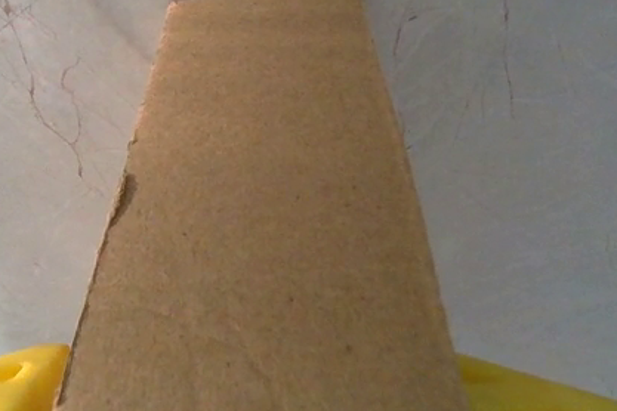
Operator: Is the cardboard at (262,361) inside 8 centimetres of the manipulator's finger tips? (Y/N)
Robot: Y
